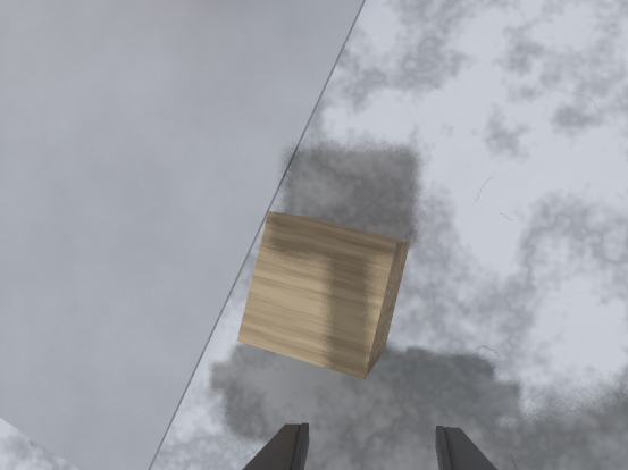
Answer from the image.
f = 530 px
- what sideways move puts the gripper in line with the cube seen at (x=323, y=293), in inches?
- 0.7 in left
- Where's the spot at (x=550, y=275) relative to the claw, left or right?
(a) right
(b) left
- a
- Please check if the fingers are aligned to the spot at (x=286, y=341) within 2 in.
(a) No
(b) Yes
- b
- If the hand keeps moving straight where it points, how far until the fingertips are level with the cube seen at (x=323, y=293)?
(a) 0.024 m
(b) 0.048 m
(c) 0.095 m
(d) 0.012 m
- b
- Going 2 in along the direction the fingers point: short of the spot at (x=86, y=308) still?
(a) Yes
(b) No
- a
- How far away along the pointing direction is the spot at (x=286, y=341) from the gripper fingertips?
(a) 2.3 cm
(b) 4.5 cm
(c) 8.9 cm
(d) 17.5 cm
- b
